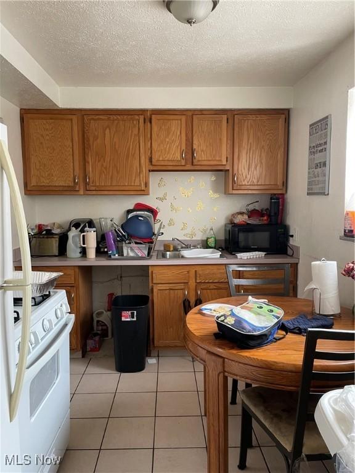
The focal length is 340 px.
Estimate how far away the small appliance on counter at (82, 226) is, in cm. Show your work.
Endpoints: (68, 226), (95, 224)
True size ~ 26.9 cm
Size in pixels = sqrt((95 - 68)**2 + (226 - 224)**2) = 27 px
Distance from the camera = focal length * true size / size in pixels = 340 * 26.9 / 27 = 338.7 cm
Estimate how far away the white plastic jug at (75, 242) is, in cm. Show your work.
Endpoints: (74, 227), (74, 258)
True size ~ 28.2 cm
Size in pixels = 258 - 227 = 31 px
Distance from the camera = focal length * true size / size in pixels = 340 * 28.2 / 31 = 309.3 cm
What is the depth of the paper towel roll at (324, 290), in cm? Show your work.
Endpoints: (323, 258), (327, 315)
True size ~ 29.9 cm
Size in pixels = sqrt((327 - 323)**2 + (315 - 258)**2) = 57 px
Distance from the camera = focal length * true size / size in pixels = 340 * 29.9 / 57 = 178.4 cm
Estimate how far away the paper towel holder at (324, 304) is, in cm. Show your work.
Endpoints: (318, 289), (318, 315)
True size ~ 13.6 cm
Size in pixels = 315 - 289 = 26 px
Distance from the camera = focal length * true size / size in pixels = 340 * 13.6 / 26 = 177.8 cm
